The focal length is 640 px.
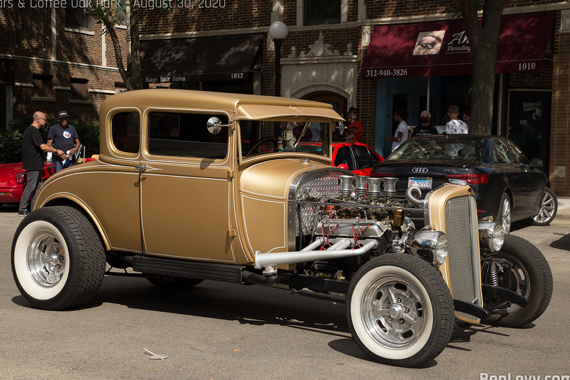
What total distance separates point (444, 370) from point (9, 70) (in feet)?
83.6

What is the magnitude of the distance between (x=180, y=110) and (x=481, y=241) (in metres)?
2.86

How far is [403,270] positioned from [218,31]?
726 inches

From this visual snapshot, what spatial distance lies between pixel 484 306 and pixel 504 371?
923 millimetres

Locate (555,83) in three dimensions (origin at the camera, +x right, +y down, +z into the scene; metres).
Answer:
(6.97, -2.74, 16.57)

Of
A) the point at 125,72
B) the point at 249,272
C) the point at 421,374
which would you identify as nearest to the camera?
the point at 421,374

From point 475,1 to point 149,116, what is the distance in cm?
947

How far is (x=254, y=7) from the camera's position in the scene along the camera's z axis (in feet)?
69.2

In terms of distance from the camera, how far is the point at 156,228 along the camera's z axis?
5.82m

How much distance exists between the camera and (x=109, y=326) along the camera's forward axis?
18.3ft

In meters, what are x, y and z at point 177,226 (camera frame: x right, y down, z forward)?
(-0.97, 0.32, 5.73)

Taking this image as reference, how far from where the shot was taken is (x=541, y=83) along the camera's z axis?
17.4m

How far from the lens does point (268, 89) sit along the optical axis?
20.9m

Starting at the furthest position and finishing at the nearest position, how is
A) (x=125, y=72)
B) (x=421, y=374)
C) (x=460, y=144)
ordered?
1. (x=125, y=72)
2. (x=460, y=144)
3. (x=421, y=374)

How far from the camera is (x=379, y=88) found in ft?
62.7

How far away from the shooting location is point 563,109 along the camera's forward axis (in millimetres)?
16556

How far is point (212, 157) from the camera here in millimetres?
5629

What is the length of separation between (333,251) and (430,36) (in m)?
14.1

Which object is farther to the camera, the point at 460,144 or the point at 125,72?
the point at 125,72

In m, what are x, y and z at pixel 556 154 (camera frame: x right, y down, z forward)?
(7.07, -0.93, 16.72)

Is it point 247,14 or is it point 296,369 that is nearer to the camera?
point 296,369

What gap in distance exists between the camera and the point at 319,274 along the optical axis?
5512mm

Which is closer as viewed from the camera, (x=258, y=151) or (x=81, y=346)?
(x=81, y=346)
